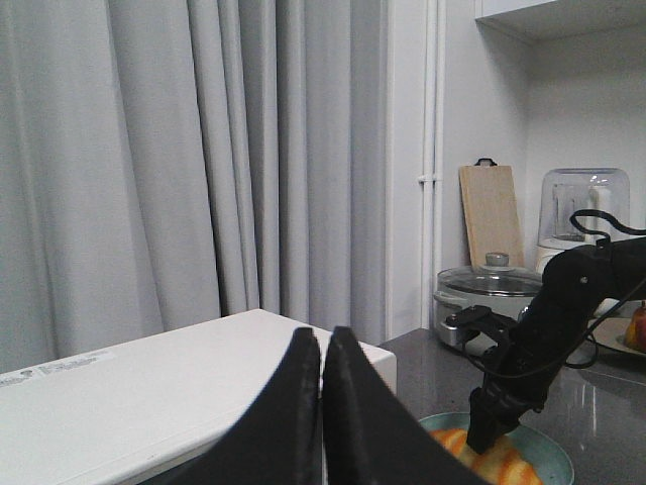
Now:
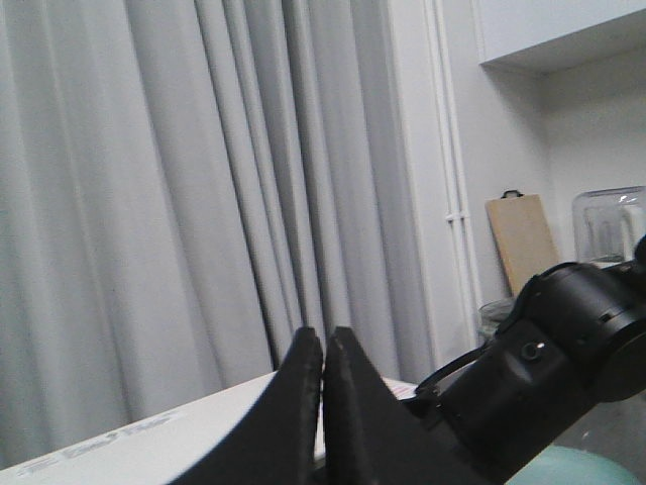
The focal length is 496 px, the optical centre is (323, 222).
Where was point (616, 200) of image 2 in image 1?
[586, 179]
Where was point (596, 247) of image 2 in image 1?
[558, 224]
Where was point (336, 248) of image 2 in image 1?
[301, 196]
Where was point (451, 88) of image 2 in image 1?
[442, 40]
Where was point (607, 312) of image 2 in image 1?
moved
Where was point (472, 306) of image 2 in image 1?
[431, 270]
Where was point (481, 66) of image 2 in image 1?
[477, 21]
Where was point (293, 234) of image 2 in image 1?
[256, 177]
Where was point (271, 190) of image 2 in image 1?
[236, 125]
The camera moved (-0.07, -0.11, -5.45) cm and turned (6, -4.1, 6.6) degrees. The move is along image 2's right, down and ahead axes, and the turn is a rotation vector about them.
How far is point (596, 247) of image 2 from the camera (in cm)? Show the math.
Same point in image 1: (558, 224)
Lens distortion: small
Corrected for the turn = (558, 224) rotated by (-6, 4.1, -6.6) degrees = (605, 247)
Parallax in x = 605 - 596 = 9 px, too small to triangulate
Estimated depth ≈ 131.4 cm
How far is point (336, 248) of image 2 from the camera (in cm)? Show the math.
Same point in image 1: (301, 196)
Lens distortion: small
Corrected for the turn = (301, 196) rotated by (-6, 4.1, -6.6) degrees = (337, 249)
Parallax in x = 337 - 336 = 1 px, too small to triangulate
Estimated depth ≈ 88.3 cm
